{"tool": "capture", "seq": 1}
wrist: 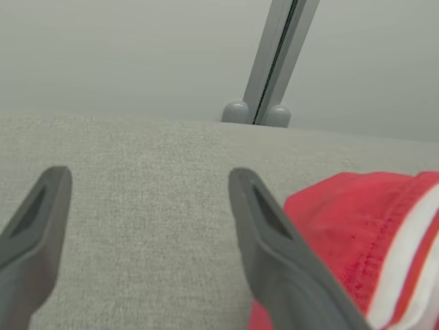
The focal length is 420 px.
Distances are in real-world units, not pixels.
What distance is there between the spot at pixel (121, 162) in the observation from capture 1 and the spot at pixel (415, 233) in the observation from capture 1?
18.9 centimetres
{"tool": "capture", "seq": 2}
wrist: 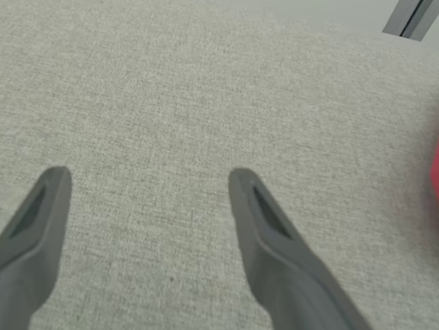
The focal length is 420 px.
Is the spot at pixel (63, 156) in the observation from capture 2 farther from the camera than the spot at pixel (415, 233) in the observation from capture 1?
Yes
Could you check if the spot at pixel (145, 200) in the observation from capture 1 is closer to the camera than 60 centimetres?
Yes
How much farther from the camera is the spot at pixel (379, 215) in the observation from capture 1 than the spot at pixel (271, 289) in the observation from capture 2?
9.0 centimetres
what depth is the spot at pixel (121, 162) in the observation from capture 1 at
28.3 centimetres
